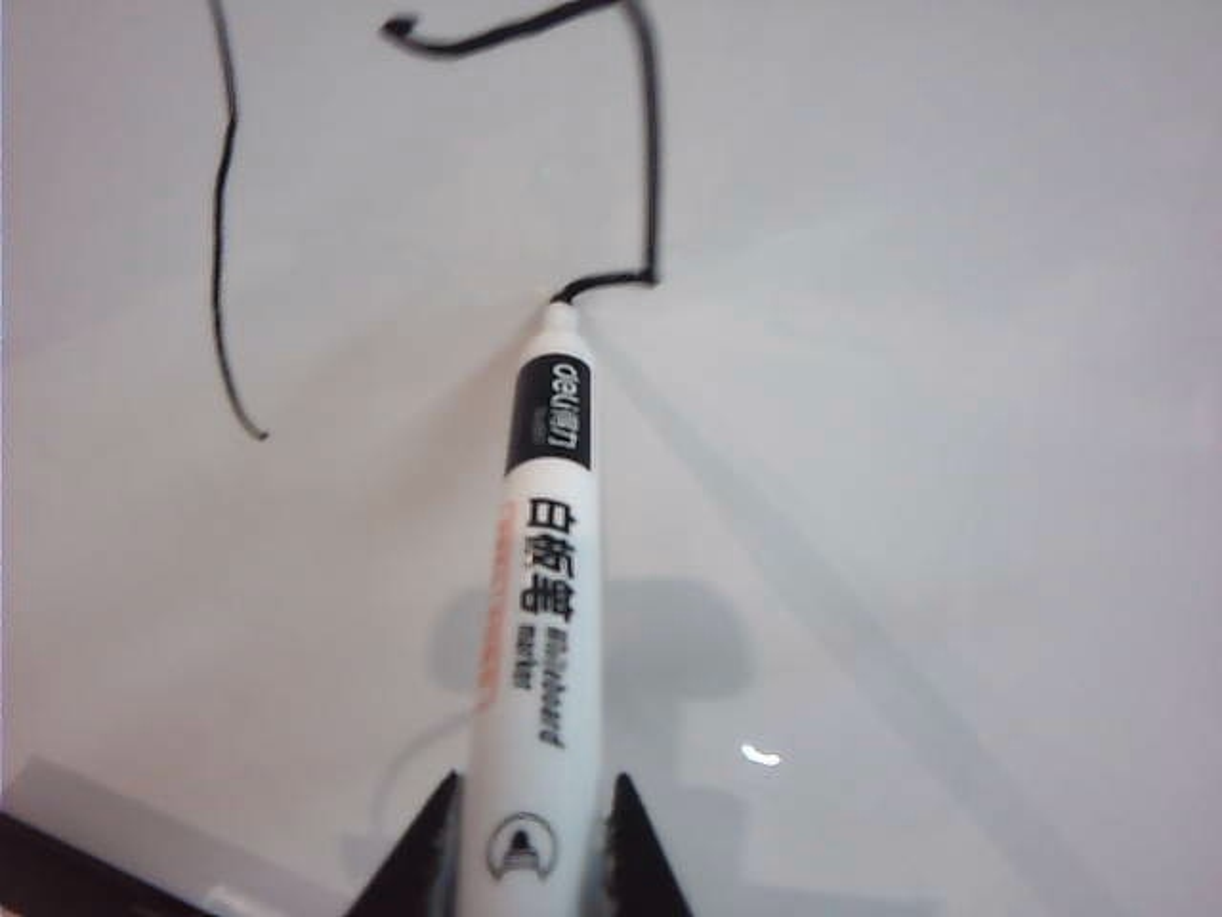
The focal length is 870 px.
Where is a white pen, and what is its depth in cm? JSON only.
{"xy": [543, 574], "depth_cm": 11.5}
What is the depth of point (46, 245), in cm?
22.3
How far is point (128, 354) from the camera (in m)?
0.233
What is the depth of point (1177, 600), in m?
0.161
